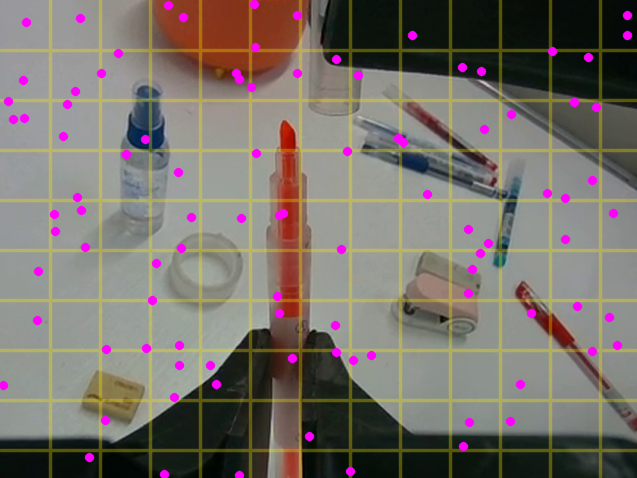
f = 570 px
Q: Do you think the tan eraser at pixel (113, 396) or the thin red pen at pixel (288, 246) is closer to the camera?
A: The thin red pen
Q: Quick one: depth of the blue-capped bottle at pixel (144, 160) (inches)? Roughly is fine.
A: Approx. 14 inches
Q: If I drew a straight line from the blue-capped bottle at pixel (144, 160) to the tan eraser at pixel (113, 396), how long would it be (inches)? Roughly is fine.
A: Approx. 6 inches
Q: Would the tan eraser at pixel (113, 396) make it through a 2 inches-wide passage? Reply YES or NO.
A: YES
